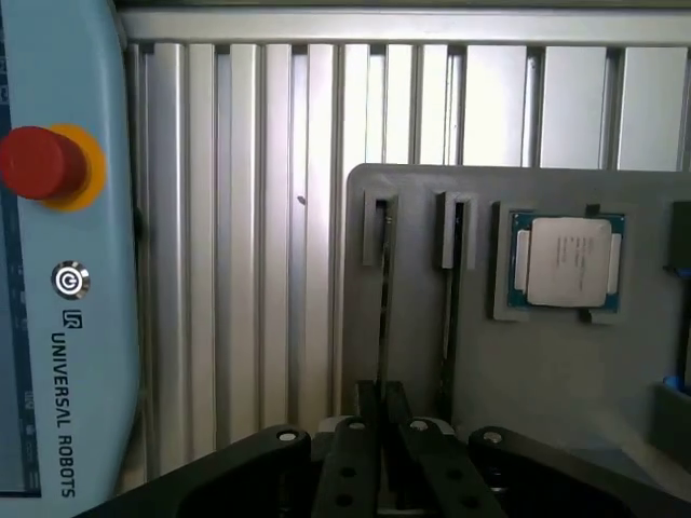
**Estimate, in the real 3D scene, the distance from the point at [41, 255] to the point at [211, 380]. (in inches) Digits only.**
4.0

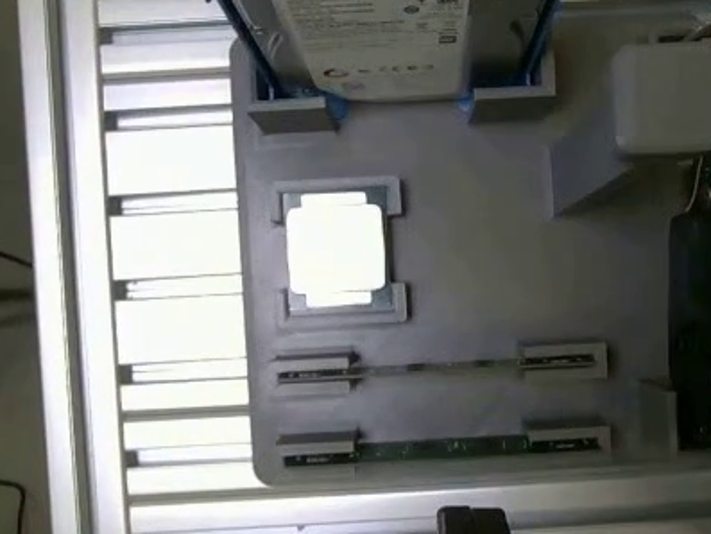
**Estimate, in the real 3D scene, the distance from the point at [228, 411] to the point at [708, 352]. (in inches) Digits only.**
8.4

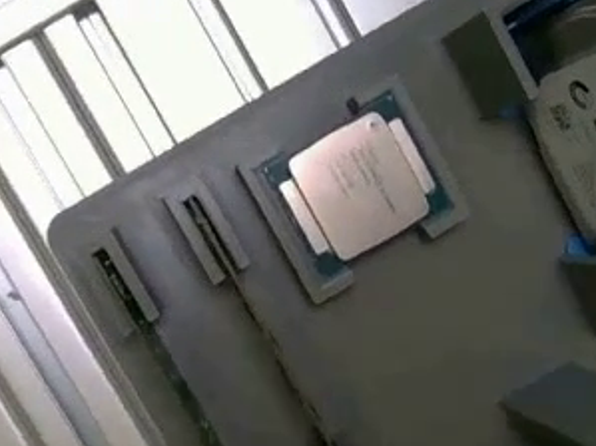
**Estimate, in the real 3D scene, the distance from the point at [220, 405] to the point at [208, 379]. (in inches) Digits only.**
0.4

